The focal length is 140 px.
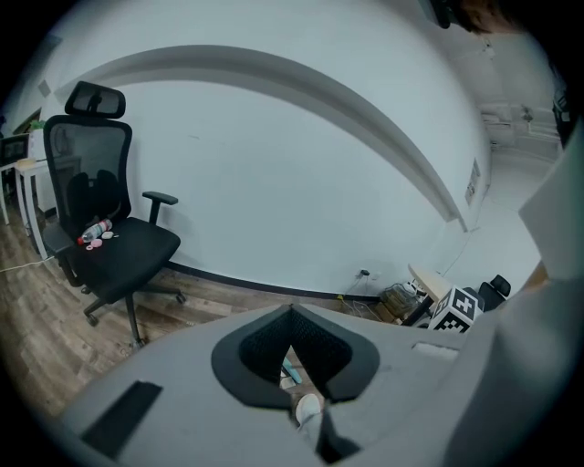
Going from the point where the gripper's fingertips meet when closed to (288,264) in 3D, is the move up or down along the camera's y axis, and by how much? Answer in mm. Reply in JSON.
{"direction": "down", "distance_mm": 177}

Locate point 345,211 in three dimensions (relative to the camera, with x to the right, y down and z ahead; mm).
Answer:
(378, -172, 925)

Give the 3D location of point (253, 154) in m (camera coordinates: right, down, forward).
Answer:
(-0.213, -0.452, 0.689)

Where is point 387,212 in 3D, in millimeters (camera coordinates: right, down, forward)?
(777, -191, 981)

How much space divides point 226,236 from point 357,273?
3.879 feet

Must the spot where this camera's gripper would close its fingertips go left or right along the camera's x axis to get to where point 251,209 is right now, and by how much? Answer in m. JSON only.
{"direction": "left", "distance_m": 0.256}

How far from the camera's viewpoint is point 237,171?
2.354 ft

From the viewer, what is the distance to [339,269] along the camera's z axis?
1.168m

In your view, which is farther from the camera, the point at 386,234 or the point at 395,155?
the point at 386,234

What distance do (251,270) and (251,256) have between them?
13.0 cm

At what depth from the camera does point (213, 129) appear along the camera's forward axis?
23.25 inches

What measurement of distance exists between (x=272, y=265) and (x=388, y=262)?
46.19 inches

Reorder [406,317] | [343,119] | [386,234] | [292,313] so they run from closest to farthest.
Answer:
[292,313] → [343,119] → [386,234] → [406,317]

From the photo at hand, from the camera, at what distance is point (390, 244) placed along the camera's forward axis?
114.5 cm

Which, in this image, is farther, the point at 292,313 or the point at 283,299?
the point at 283,299

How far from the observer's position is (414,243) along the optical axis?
1.213 meters

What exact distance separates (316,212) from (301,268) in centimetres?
47.0

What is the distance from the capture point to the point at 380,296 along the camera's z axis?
149.5 cm

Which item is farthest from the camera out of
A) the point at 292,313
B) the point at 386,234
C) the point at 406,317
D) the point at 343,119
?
the point at 406,317

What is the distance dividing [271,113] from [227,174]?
42.2cm

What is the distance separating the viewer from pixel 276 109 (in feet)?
1.949

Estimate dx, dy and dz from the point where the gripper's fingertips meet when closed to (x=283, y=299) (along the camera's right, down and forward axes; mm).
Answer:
(-79, 502, 1017)

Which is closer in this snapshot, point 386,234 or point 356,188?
point 356,188

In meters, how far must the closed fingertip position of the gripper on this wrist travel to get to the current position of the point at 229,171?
0.817

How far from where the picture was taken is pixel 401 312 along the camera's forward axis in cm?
118.3

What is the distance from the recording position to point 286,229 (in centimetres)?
92.1

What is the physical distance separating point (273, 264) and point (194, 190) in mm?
740
